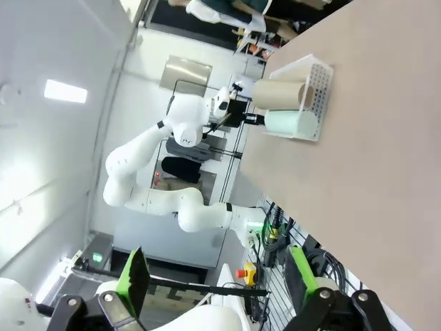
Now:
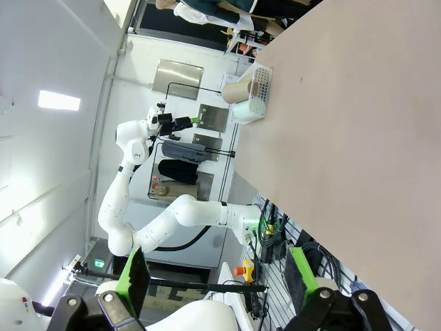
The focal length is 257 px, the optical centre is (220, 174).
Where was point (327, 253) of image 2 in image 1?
[332, 261]
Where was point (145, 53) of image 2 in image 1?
[154, 48]
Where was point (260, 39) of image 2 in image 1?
[271, 41]
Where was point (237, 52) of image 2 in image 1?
[246, 52]
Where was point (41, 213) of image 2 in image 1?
[43, 203]
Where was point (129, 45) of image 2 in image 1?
[139, 40]
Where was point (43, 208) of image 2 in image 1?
[45, 198]
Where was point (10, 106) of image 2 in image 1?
[16, 94]
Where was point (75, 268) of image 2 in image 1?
[76, 264]
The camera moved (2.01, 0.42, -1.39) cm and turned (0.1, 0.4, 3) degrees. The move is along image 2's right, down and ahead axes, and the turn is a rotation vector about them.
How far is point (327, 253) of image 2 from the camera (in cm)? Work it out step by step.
In image 1: (332, 261)
Lens distortion: too large to triangulate
Estimated depth: about 63.3 cm
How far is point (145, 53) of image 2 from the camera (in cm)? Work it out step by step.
In image 1: (154, 48)
Lens distortion: too large to triangulate
Estimated depth: about 396.0 cm
